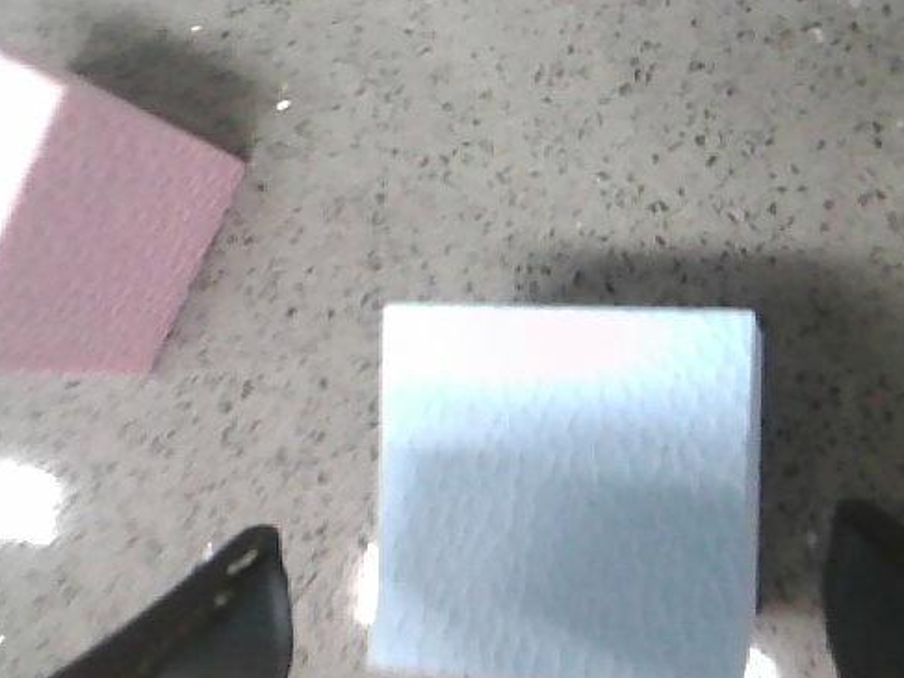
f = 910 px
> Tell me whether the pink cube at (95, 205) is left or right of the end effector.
Looks like left.
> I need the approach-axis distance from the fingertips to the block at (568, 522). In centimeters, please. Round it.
I'd say 2 cm.
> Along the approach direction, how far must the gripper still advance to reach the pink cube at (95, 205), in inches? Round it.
3 in forward.
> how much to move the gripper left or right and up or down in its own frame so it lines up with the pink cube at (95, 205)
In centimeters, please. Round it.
Move 10 cm left and 3 cm up.
